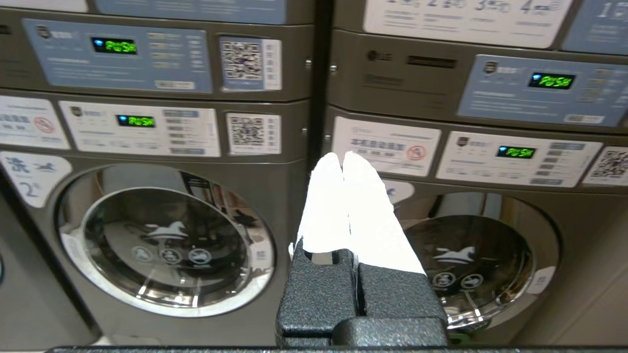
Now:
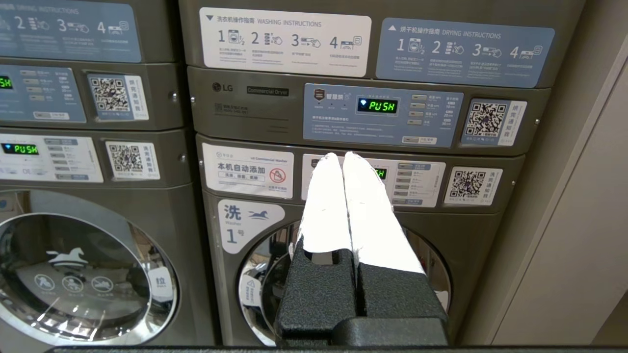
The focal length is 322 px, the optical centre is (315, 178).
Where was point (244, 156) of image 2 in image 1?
[383, 132]
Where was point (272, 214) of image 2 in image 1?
[400, 192]
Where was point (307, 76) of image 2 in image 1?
[482, 46]
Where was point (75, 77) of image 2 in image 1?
[208, 41]
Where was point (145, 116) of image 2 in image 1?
[277, 86]
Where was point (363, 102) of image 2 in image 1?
[536, 76]
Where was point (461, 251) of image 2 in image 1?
[581, 230]
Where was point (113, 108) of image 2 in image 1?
[242, 76]
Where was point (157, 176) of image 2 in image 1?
[277, 151]
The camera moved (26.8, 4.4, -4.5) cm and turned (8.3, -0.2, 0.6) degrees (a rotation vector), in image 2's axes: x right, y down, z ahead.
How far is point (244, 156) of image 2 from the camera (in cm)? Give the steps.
Same point in image 1: (383, 132)
Lens distortion: small
With the camera's turn undone = (383, 132) rotated by (-8.3, 0.2, -0.6) degrees = (383, 178)
Shift in x = 383 − 244 = 139 px
Pixels from centre = 383 − 315 = 68 px
Depth = (focal length × move right − pixels from centre × move ahead) ÷ shift = (322 × 26.8 − 68 × (-4.5)) ÷ 139 = (8629.6 − (-306)) ÷ 139 = 8935.6 ÷ 139 = 64.3 cm
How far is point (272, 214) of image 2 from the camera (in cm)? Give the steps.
Same point in image 1: (400, 192)
Lens distortion: small
With the camera's turn undone = (400, 192) rotated by (-8.3, 0.2, -0.6) degrees = (403, 238)
Shift in x = 403 − 272 = 131 px
Pixels from centre = 403 − 315 = 88 px
Depth = (focal length × move right − pixels from centre × move ahead) ÷ shift = (322 × 26.8 − 88 × (-4.5)) ÷ 131 = (8629.6 − (-396)) ÷ 131 = 9025.6 ÷ 131 = 68.9 cm
